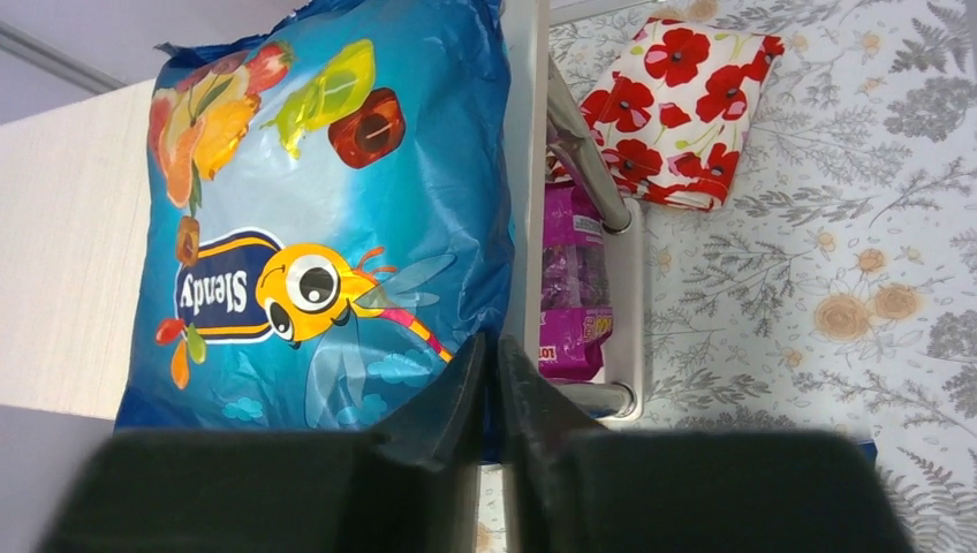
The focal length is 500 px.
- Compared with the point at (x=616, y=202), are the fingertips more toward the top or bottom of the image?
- Bottom.
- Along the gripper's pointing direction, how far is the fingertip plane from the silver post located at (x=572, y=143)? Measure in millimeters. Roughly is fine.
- 171 mm.
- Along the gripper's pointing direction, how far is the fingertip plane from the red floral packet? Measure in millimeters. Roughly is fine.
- 373 mm.
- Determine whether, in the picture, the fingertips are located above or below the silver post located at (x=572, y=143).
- Below.
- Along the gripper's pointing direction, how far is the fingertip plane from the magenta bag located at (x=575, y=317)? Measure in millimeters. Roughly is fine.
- 143 mm.
